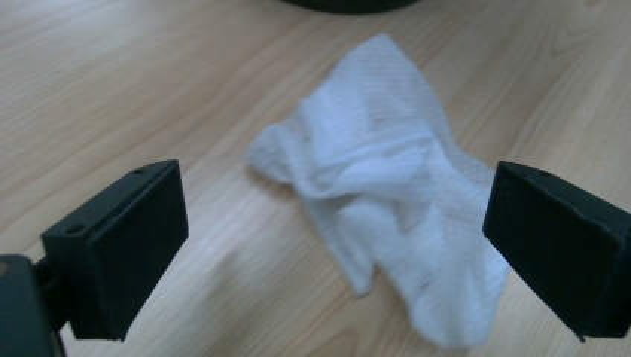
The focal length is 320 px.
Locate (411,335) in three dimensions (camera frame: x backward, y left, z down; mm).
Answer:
(-130, -39, 63)

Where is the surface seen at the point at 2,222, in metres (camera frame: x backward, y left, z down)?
(-0.131, 0.128, 0.018)

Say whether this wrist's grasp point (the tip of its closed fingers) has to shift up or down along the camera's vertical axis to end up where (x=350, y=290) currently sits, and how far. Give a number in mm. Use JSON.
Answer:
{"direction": "down", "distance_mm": 45}

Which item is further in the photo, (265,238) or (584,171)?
(584,171)

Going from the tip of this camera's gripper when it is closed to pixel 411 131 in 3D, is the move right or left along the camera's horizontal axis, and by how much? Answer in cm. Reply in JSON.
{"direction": "right", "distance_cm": 3.7}

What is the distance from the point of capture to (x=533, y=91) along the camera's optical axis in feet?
0.637

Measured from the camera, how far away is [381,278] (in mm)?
137

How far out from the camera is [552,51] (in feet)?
0.694

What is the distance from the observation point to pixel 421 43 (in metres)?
0.200

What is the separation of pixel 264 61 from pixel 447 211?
124 mm

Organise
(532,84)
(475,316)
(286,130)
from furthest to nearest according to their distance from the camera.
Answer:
1. (532,84)
2. (286,130)
3. (475,316)

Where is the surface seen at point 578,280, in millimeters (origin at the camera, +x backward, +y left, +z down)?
(-64, -52, 20)

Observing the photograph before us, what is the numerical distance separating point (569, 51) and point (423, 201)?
167 millimetres

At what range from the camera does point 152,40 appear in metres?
0.177

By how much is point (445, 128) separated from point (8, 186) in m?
0.207

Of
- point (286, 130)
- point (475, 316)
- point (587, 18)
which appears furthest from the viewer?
point (587, 18)

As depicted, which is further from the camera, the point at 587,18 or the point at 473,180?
the point at 587,18

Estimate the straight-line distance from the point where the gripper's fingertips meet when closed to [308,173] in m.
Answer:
0.036

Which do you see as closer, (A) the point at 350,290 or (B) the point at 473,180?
(A) the point at 350,290

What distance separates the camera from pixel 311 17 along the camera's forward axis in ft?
0.650

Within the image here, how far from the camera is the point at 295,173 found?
14.4 centimetres

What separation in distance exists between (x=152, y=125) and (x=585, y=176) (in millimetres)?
227

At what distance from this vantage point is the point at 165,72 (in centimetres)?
16.9

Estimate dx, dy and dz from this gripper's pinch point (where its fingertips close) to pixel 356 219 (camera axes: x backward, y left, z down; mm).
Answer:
(-32, -8, 16)

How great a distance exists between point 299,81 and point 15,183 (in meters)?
0.138

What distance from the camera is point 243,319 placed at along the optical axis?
126 mm
